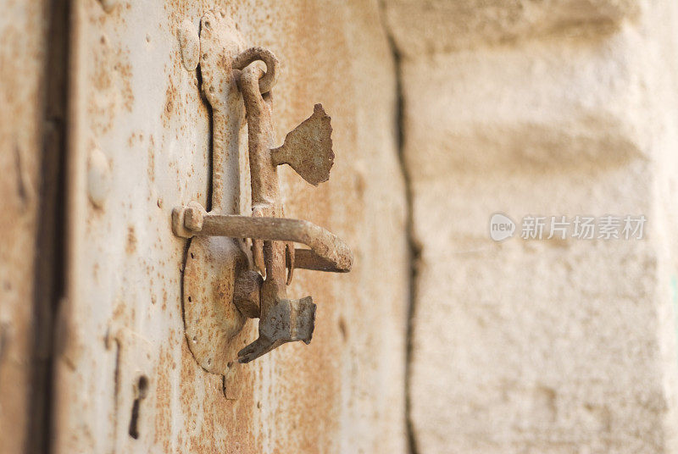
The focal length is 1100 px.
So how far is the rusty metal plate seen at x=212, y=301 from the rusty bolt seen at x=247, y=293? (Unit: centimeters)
2.1 centimeters
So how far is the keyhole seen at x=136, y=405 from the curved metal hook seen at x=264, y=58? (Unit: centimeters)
22.6 centimeters
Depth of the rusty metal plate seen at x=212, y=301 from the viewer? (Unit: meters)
0.645 meters
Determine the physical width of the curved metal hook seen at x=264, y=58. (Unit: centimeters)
2.6 centimeters
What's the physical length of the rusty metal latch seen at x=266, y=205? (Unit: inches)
8.1 inches
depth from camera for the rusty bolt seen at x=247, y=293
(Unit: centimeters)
64.9 centimeters
